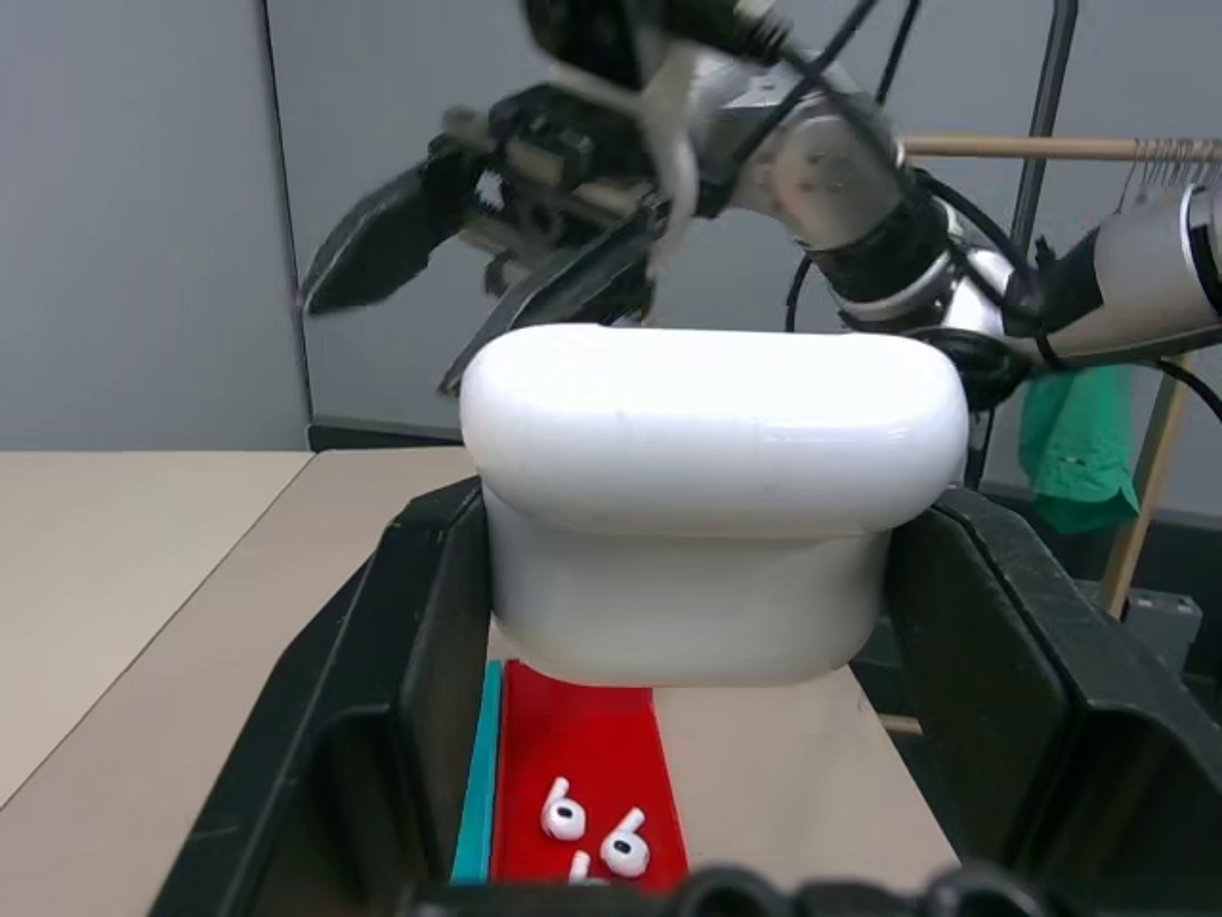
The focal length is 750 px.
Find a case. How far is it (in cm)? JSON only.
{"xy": [718, 495], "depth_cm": 7.5}
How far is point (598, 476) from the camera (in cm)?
7.4
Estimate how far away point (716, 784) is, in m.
0.307
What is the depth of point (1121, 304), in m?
0.307
